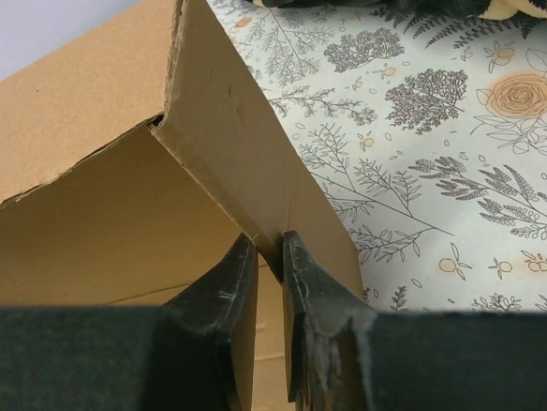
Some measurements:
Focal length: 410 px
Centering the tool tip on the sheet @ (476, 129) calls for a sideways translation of 5.2 inches right.
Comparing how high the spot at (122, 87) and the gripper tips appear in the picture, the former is higher.
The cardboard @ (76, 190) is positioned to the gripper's left.
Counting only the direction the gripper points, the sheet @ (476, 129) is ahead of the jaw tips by 4.5 inches.
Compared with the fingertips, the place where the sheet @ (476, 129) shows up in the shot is higher.
